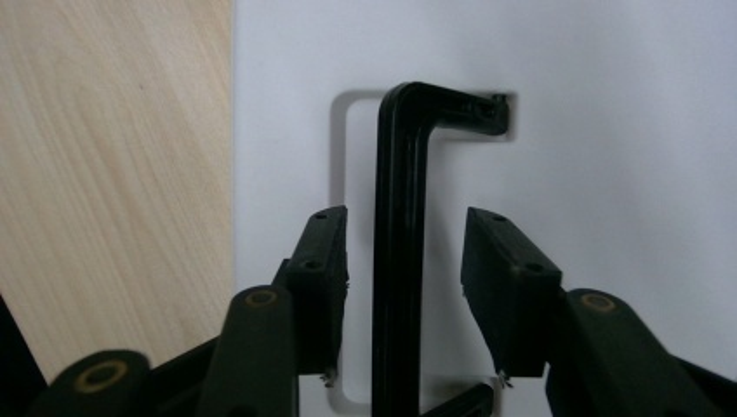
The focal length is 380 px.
> What's the depth to the spot at (291, 172)? (in cm)
Around 12.6 cm.
> the spot at (115, 87) further than 30 cm from cam
No.
> How far away from the viewer does the spot at (25, 205) sit? (in cm)
Around 15.6 cm.
> Tell me which of the spot at (221, 252) and the spot at (254, 251) is more distant from the lens.
The spot at (221, 252).
> In this picture, how far from the camera is the spot at (685, 341)? (in cm)
Around 11.1 cm.
